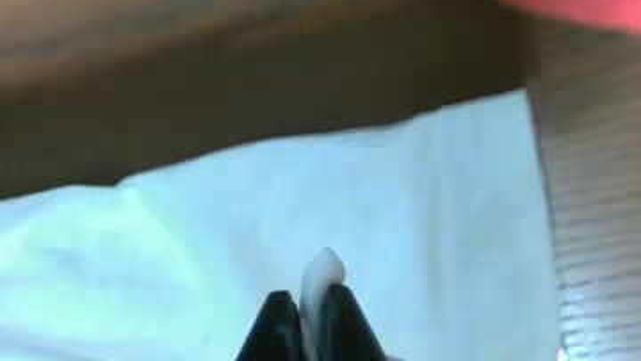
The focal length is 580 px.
**Question:** Seen from the camera, which is farther off, point (88, 272) or point (357, 313)? Tell me briefly.
**Answer:** In this photo, of point (88, 272) and point (357, 313), the more distant one is point (88, 272).

**Question:** Seen from the camera, which is farther off, point (353, 328) or point (146, 246)? Tell me briefly.
**Answer:** In this photo, of point (353, 328) and point (146, 246), the more distant one is point (146, 246).

**Question:** Seen from the camera, which is farther off, point (481, 121) or point (18, 41)? Tell me briefly.
**Answer:** In this photo, of point (481, 121) and point (18, 41), the more distant one is point (18, 41).

